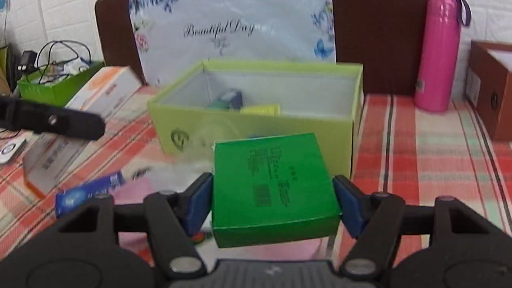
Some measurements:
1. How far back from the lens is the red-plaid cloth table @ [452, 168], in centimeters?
Looking through the camera, the red-plaid cloth table @ [452, 168] is about 32.8cm away.
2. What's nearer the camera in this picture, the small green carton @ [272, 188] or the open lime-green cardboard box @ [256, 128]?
Of the small green carton @ [272, 188] and the open lime-green cardboard box @ [256, 128], nearest the camera position is the small green carton.
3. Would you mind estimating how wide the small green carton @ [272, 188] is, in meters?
The small green carton @ [272, 188] has a width of 0.052m.
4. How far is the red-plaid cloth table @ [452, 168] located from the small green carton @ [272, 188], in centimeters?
The Euclidean distance from the red-plaid cloth table @ [452, 168] to the small green carton @ [272, 188] measures 31.2cm.
